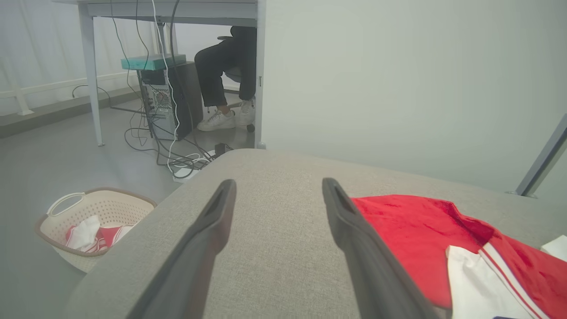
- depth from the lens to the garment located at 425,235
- 0.309 metres.
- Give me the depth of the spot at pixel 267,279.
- 0.261 metres.
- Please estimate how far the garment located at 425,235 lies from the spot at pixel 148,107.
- 1.595 metres.
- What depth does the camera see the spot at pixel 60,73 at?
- 1.771 metres.
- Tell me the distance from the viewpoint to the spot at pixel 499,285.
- 0.245 metres.
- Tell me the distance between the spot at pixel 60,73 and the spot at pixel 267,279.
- 2.606 metres.
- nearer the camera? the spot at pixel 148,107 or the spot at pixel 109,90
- The spot at pixel 148,107.
